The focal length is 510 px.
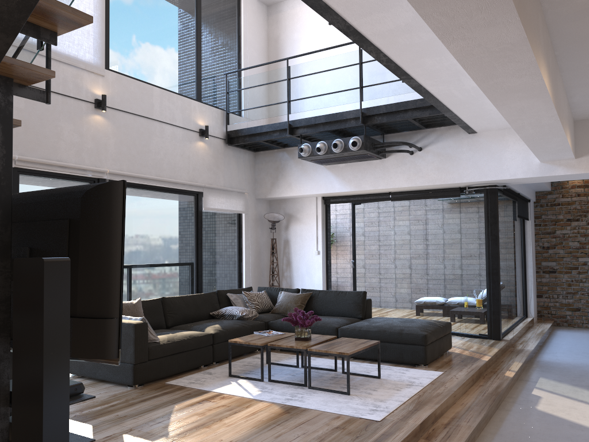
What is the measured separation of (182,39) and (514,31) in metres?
5.55

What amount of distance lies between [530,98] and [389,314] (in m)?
5.16

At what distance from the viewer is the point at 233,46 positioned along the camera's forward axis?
7953mm

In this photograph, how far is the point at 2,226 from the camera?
224 centimetres

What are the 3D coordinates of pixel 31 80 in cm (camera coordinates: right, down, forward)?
(-120, -68, 233)

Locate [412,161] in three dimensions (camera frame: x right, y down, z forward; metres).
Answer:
(1.59, -0.91, 6.85)

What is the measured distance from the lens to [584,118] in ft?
18.9

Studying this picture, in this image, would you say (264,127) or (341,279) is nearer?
(264,127)

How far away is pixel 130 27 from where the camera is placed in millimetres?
6229

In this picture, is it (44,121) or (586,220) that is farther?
(586,220)

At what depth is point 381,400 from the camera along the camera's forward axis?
13.4 feet

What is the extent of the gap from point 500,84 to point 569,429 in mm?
2726

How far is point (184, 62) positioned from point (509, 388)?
567 cm

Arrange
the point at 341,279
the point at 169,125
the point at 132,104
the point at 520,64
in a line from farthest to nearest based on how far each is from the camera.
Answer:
the point at 341,279, the point at 169,125, the point at 132,104, the point at 520,64

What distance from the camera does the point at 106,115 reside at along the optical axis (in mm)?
5805

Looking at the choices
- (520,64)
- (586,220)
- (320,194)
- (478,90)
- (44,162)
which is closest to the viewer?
(520,64)

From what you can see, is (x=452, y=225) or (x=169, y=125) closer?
(x=169, y=125)

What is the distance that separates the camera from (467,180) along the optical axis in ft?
21.2

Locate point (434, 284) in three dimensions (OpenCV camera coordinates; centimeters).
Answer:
(205, 81, 747)

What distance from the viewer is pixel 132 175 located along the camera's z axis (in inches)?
238

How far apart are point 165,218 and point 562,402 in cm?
489

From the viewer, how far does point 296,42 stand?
27.4ft

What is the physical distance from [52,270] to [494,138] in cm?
598
